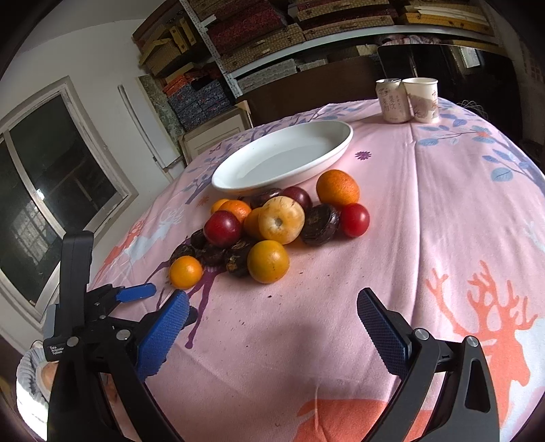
**Question:** Say the depth of the can at pixel (391,100).
**Answer:** 29.6cm

**Question:** Say whether the paper cup at pixel (422,99) is located less than 12cm from the camera that shot this. Answer yes or no.
**Answer:** no

**Question:** quick q: the yellow-orange fruit at pixel (267,260) farther from cam than the spot at pixel (118,299)? Answer yes or no.
**Answer:** no

**Question:** How far does the spot at pixel (331,275) lie from the point of view of this shot?
**Answer:** 16.6cm

**Question:** Compare the depth of the spot at pixel (214,381) and the spot at pixel (110,209). Which is farther?
**Answer:** the spot at pixel (110,209)

**Question:** What depth would a depth sensor at the camera report for the spot at pixel (387,145)?
**Answer:** 27.6cm

